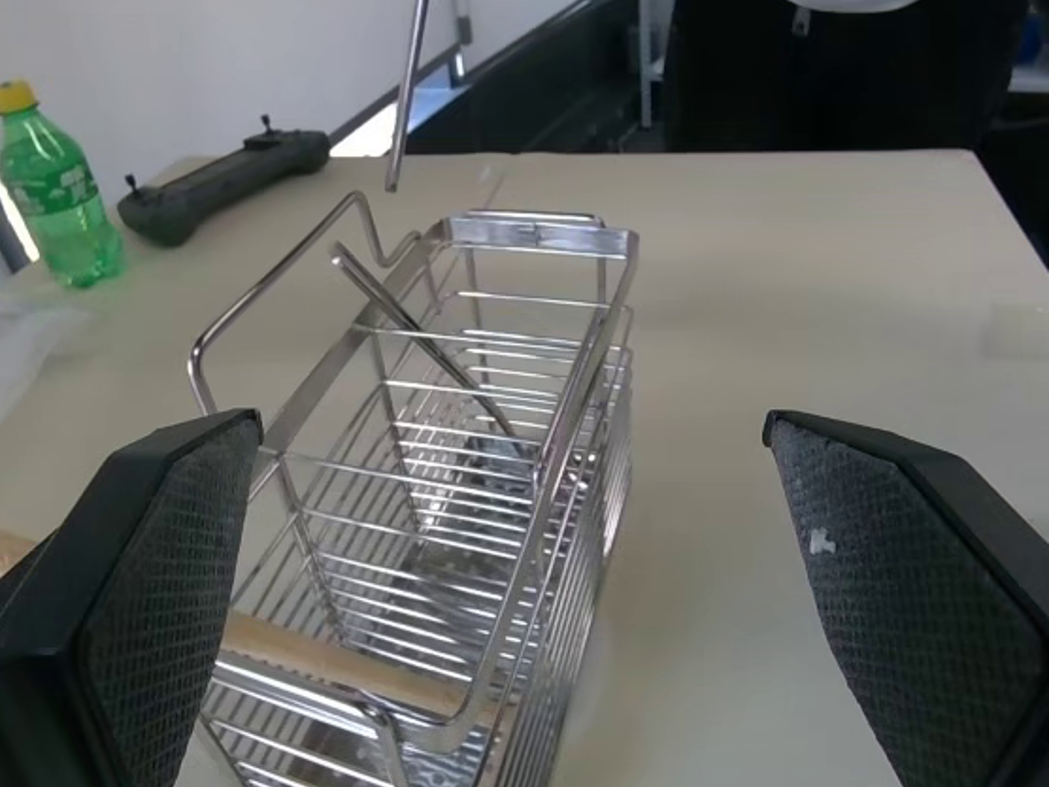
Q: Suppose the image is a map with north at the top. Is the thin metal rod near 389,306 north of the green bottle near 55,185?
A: no
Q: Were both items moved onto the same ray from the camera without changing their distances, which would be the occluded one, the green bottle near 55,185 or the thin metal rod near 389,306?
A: the green bottle
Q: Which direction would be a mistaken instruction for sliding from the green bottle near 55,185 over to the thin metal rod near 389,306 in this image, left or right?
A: left
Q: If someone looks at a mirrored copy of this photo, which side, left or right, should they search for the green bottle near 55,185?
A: right
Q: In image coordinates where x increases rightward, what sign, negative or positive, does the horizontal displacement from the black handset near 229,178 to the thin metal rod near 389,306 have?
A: positive
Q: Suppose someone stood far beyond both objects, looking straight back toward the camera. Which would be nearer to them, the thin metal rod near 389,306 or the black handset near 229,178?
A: the black handset
